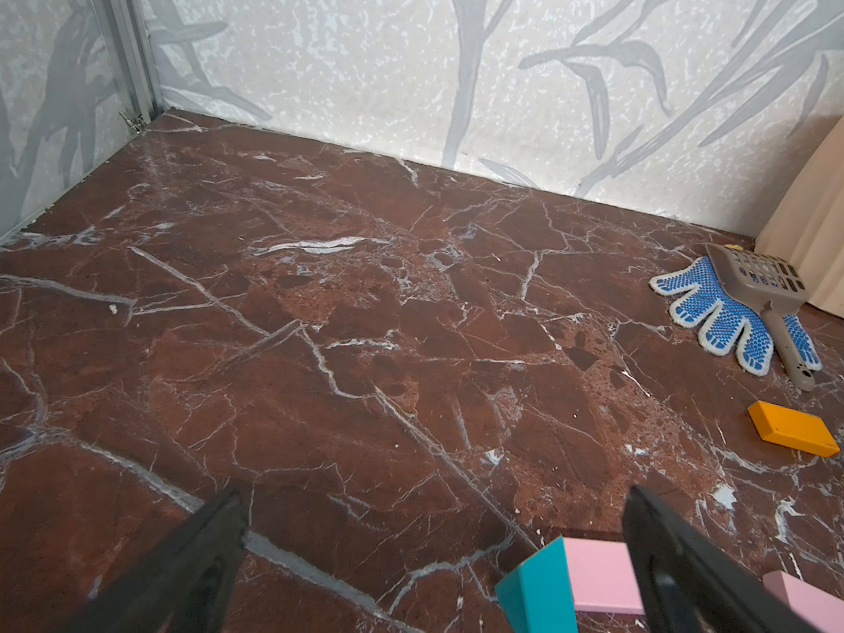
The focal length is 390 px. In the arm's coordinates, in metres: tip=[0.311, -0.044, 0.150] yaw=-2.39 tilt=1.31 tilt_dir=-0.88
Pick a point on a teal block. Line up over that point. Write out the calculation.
Teal block: at (534, 591)
Where the gripper would land: (368, 628)
Offset right in the image ≈ 0.076 m
Offset up in the image ≈ 0.010 m
Image right, in the arm's axes = (cos(yaw), sin(yaw)) = (cos(-2.39), sin(-2.39)) = (-0.731, -0.683)
Image up, in the arm's axes = (-sin(yaw), cos(yaw)) = (0.683, -0.731)
Move = offset right × image right + offset up × image up = 0.076 × (-0.731, -0.683) + 0.010 × (0.683, -0.731) = (-0.049, -0.059) m
New position = tip + move = (0.311, -0.044) + (-0.049, -0.059) = (0.262, -0.103) m
Distance to move = √((-0.049)² + (-0.059)²) = 0.077 m
Already lined up (within 0.02 m)? 0.077 ≥ 0.02, so no
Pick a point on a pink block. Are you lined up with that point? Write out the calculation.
Pink block: at (600, 567)
Where the gripper would land: (368, 628)
Offset right in the image ≈ 0.124 m
Offset up in the image ≈ 0.024 m
Image right, in the arm's axes = (cos(yaw), sin(yaw)) = (cos(-2.39), sin(-2.39)) = (-0.731, -0.683)
Image up, in the arm's axes = (-sin(yaw), cos(yaw)) = (0.683, -0.731)
Move = offset right × image right + offset up × image up = 0.124 × (-0.731, -0.683) + 0.024 × (0.683, -0.731) = (-0.074, -0.102) m
New position = tip + move = (0.311, -0.044) + (-0.074, -0.102) = (0.237, -0.146) m
Distance to move = √((-0.074)² + (-0.102)²) = 0.126 m
Lined up (within 0.02 m)? 0.126 ≥ 0.02, so no
